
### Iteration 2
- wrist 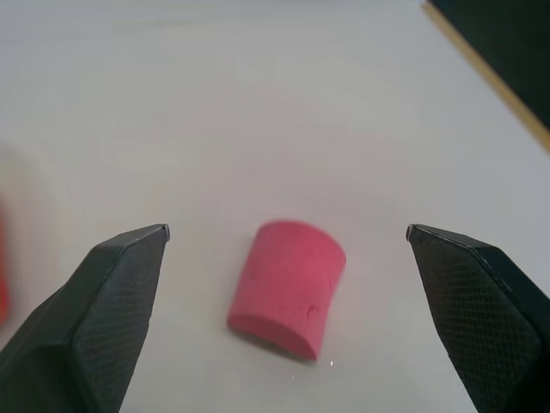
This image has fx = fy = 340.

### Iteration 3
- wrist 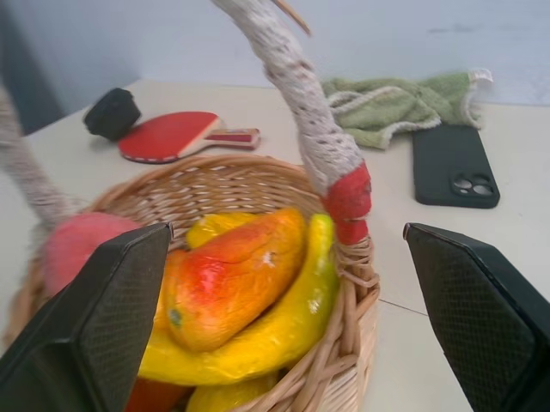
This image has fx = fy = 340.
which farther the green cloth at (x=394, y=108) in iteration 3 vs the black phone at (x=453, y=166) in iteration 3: The green cloth
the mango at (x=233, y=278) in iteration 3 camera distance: 172 mm
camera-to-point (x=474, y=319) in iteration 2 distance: 70 mm
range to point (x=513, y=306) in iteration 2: 60 mm
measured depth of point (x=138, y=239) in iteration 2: 81 mm
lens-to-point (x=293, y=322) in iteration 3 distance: 171 mm
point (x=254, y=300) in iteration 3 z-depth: 173 mm
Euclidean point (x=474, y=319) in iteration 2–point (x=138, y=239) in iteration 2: 76 mm
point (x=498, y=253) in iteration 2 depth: 73 mm
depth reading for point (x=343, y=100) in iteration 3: 443 mm
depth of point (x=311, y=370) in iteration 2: 160 mm
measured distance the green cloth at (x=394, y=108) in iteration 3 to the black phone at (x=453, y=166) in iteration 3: 113 mm
